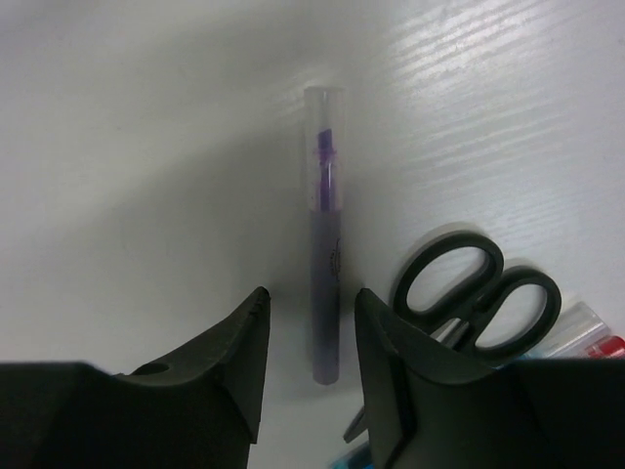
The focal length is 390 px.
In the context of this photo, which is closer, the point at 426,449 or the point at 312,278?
the point at 426,449

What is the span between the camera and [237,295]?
15.0 cm

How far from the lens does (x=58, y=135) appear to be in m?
0.131

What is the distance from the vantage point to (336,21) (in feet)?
0.366

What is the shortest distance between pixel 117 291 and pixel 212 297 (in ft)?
0.130

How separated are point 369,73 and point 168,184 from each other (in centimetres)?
7.7

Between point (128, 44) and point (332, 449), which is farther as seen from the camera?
point (332, 449)

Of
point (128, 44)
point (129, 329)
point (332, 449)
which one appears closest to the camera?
point (128, 44)

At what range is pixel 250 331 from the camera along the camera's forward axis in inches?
4.03

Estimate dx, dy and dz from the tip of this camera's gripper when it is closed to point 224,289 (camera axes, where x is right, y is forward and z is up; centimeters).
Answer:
(-3.5, 0.2, 0.3)

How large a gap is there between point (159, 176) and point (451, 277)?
0.364ft

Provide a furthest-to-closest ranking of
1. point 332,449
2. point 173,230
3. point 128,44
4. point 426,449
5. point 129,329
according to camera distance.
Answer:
point 332,449 → point 129,329 → point 173,230 → point 128,44 → point 426,449

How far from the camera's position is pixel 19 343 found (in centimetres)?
17.0

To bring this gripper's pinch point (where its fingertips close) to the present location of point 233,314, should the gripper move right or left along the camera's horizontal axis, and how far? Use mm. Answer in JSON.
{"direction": "left", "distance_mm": 22}

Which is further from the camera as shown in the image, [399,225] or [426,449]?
[399,225]

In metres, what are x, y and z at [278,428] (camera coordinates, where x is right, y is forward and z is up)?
(-0.018, 0.180, -0.090)

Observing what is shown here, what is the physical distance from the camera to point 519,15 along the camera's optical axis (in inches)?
4.26

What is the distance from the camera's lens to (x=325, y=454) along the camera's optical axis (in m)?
0.185

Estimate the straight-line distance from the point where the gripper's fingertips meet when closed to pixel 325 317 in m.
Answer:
0.009

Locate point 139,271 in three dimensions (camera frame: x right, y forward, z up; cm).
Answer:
(-7.0, 15.0, -1.3)

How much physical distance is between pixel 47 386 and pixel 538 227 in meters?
0.142

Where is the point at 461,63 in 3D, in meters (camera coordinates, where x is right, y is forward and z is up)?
(0.043, 0.114, 0.052)

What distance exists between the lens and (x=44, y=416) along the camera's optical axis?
0.103ft

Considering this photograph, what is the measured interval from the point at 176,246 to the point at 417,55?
4.17 inches

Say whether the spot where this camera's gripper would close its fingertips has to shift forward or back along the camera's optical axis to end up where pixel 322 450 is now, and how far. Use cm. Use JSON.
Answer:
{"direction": "forward", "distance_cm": 3.5}

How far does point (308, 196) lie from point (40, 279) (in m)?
0.116

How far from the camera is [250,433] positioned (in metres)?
0.102
